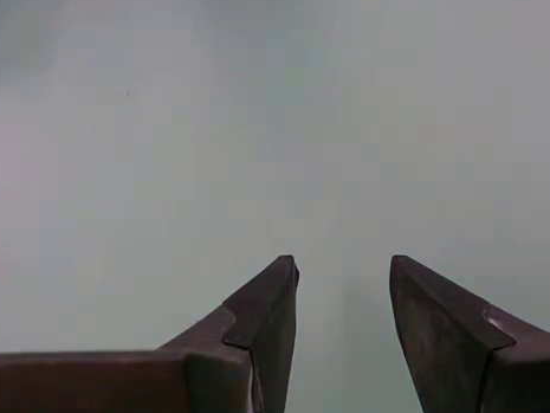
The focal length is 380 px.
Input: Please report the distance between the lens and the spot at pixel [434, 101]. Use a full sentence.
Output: In this image, the depth of the spot at pixel [434, 101] is roughly 180 millimetres.
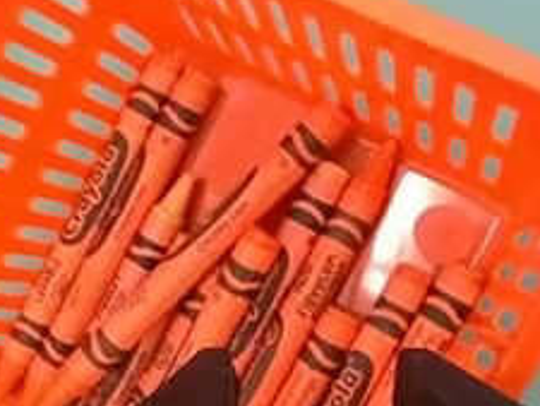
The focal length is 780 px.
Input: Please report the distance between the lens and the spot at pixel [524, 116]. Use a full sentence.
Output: In this image, the depth of the spot at pixel [524, 116] is roughly 115 millimetres.
